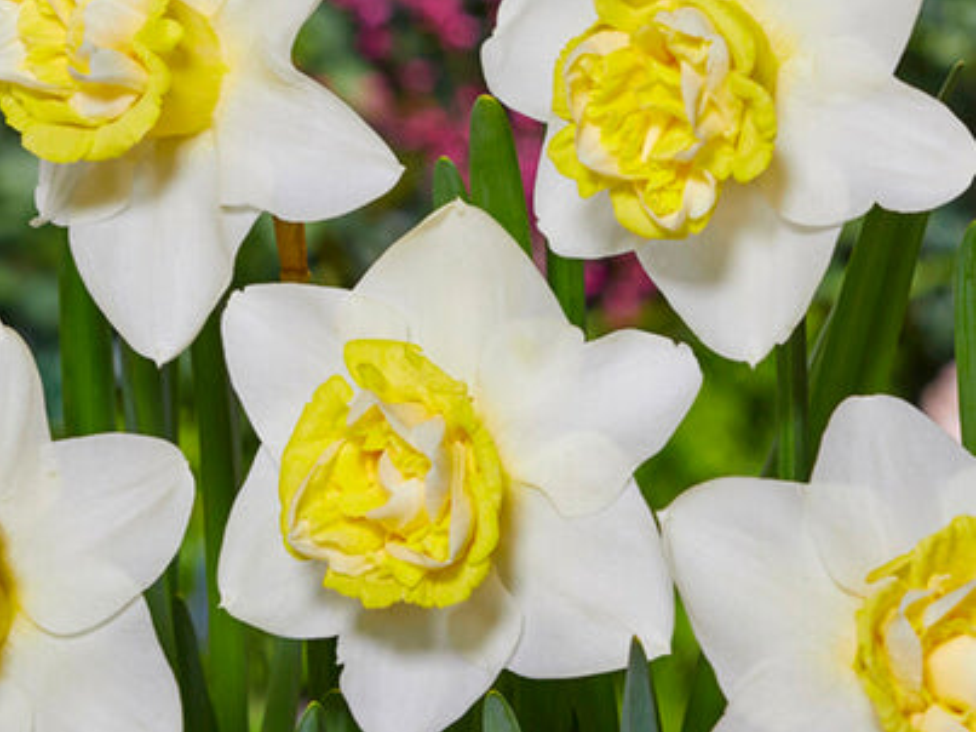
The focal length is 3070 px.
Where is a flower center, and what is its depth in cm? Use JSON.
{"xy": [664, 95], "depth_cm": 46.9}
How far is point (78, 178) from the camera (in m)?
0.525
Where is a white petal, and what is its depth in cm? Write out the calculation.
Position in the image: (163, 248)
Opposite edges: (134, 350), (204, 132)
Size in pixels = √((204 - 134)² + (350 - 132)²) = 229 px
Physical size ≈ 3.9 cm
Distance from the camera = focal length · physical size / size in pixels = 3070 · 3.9 / 229 = 52.3 cm
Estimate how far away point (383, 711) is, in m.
0.497
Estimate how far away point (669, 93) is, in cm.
47.0
